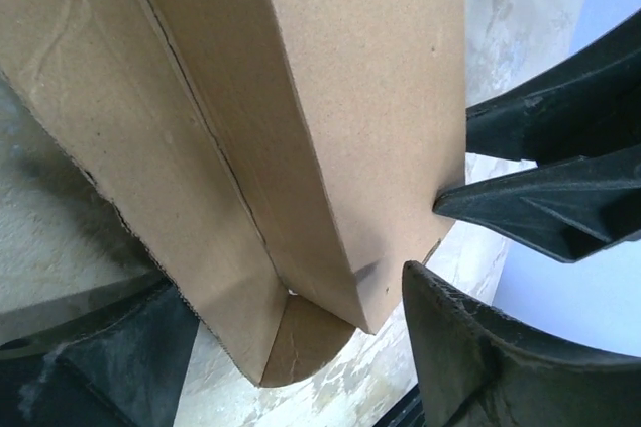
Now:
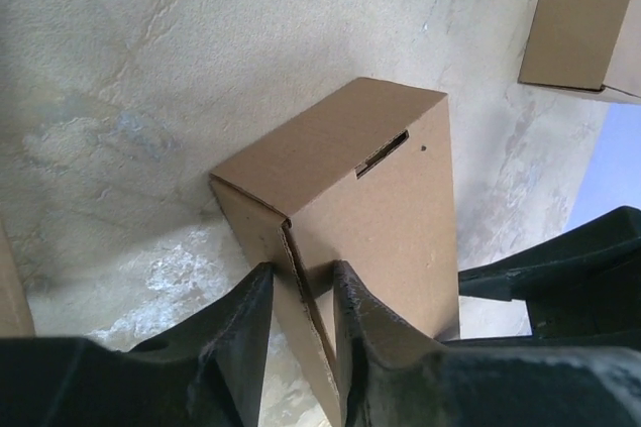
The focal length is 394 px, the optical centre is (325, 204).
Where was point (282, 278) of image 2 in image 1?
moved
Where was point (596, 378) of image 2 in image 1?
on the gripper
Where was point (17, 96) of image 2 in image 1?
out of view
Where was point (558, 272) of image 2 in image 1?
[588, 90]
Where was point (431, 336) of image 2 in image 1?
[432, 184]
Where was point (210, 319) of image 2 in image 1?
on the gripper
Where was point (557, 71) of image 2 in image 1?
out of view
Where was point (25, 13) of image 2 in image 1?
out of view
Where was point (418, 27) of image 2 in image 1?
out of view
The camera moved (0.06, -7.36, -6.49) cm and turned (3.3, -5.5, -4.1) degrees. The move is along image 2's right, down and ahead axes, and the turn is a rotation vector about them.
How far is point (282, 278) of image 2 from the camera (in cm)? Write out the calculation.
Same point in image 1: it moved, so can't triangulate
Depth ≈ 15.4 cm
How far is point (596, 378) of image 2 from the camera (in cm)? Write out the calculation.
Same point in image 1: it moves with the camera, so can't triangulate
Depth ≈ 3.1 cm
